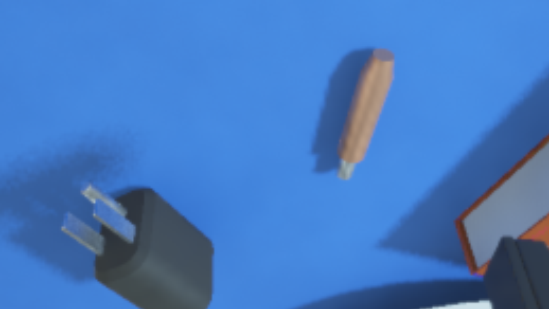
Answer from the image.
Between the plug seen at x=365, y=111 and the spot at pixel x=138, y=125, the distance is 2.8 inches.
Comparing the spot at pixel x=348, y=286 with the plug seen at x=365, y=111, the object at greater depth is the spot at pixel x=348, y=286.
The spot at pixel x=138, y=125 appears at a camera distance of 7.2 inches.
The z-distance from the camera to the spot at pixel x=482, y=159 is 7.9 inches.
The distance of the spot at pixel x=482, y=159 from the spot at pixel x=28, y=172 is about 6.1 inches.
